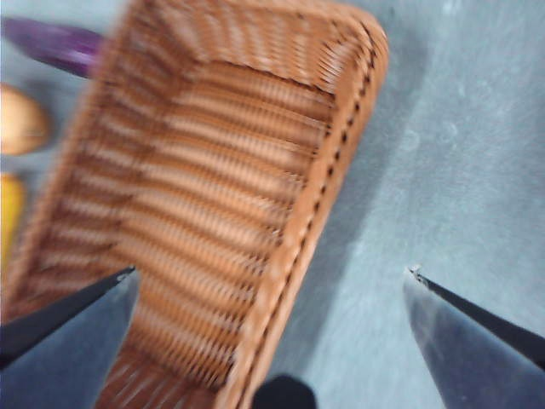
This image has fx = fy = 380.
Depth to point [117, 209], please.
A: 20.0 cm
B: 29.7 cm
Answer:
B
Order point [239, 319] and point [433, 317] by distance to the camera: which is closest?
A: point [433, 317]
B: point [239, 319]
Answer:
A
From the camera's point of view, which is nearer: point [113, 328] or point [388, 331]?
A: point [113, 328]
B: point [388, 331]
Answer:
A
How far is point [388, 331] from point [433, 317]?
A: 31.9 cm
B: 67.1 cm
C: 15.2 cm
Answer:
C
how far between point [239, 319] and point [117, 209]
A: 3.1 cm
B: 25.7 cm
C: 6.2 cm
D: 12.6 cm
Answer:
D
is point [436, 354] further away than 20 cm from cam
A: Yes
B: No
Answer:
B
